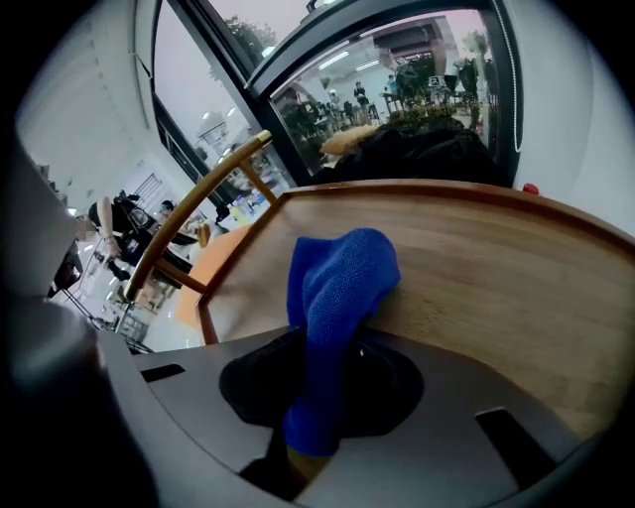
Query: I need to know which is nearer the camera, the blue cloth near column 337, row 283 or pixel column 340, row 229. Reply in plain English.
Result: The blue cloth near column 337, row 283 is nearer.
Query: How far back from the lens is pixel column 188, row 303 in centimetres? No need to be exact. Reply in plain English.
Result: The depth is 46 centimetres.
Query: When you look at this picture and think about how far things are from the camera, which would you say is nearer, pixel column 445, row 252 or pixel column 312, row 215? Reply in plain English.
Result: The closer one is pixel column 445, row 252.
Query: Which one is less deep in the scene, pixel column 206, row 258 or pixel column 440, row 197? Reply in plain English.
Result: pixel column 440, row 197
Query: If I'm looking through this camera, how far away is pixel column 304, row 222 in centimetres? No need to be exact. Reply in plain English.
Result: 22 centimetres, roughly.
